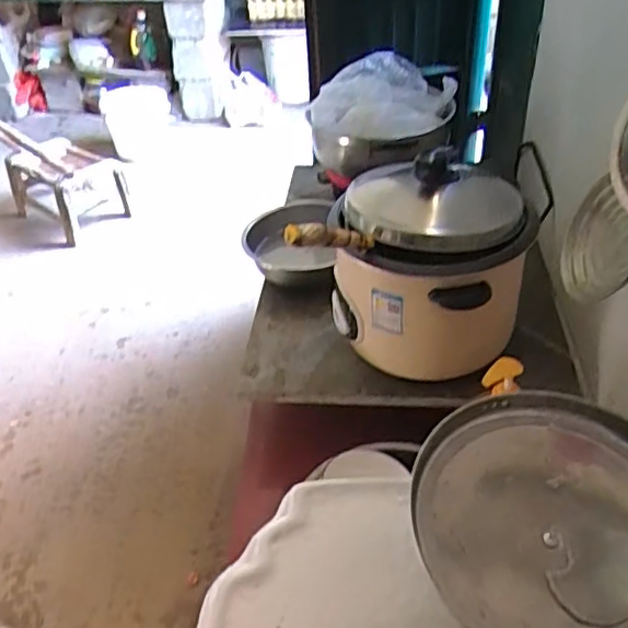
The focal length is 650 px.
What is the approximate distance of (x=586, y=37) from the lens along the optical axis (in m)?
1.170

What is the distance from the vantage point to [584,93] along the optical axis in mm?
1158

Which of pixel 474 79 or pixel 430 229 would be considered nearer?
pixel 430 229

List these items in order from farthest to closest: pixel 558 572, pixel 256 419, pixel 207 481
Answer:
1. pixel 207 481
2. pixel 256 419
3. pixel 558 572

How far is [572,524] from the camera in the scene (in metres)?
0.474

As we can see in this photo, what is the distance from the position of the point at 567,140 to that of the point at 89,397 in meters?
1.396

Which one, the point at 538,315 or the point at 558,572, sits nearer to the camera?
the point at 558,572

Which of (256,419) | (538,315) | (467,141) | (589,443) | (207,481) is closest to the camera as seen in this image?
(589,443)

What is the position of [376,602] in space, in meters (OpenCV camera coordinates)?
(0.048, 0.219, 0.495)

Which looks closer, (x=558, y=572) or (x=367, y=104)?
(x=558, y=572)

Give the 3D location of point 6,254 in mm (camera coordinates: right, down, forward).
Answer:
(-1121, -217, 2379)

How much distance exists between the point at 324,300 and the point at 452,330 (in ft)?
0.923

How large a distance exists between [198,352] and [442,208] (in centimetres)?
118.7

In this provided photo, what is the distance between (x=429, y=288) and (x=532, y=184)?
64.1 centimetres

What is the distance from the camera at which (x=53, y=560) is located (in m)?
1.416

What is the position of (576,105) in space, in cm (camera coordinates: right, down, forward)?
(47.1, -37.5, 117.5)

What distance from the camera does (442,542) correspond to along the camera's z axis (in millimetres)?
454

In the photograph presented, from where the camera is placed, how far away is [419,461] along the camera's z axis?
481 millimetres

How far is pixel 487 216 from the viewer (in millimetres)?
828

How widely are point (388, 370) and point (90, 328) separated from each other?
1.381 meters

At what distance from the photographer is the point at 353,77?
128.8cm

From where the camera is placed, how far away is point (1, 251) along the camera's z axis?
2409 mm

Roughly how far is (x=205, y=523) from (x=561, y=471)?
3.473 ft
